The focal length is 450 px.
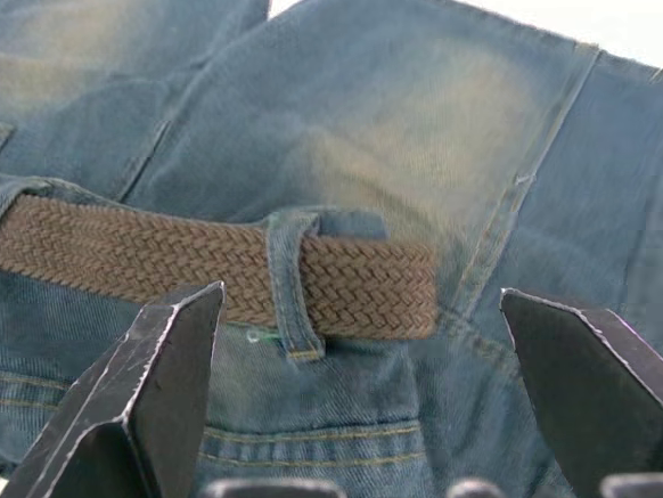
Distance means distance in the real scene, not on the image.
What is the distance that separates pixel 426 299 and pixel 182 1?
0.271 meters

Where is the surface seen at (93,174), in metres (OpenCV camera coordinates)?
(-0.119, -0.037, 0.225)

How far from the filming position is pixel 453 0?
0.301 m

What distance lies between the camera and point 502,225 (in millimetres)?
210

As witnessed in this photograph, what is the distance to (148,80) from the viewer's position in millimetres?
260

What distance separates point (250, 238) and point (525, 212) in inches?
5.25

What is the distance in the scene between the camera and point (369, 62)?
26.3cm

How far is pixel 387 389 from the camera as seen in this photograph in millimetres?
162

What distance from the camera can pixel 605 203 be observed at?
0.214 m

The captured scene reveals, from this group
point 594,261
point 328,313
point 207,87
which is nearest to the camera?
point 328,313

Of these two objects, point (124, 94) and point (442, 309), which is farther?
point (124, 94)

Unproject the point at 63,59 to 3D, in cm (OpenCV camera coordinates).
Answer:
(-16.5, -11.6, 27.5)

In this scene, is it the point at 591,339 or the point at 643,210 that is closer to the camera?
the point at 591,339

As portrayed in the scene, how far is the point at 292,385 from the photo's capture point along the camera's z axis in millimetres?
163

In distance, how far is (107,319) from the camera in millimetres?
181

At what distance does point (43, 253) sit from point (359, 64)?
0.190 m

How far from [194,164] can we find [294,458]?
14.1cm

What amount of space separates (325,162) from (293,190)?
24mm

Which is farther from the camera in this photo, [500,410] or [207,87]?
[207,87]

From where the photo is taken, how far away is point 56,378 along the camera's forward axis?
17.4cm

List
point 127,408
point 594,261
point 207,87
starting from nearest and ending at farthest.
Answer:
1. point 127,408
2. point 594,261
3. point 207,87

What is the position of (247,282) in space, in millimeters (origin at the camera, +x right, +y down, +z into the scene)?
(-29, 12, 158)

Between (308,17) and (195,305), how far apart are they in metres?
0.253
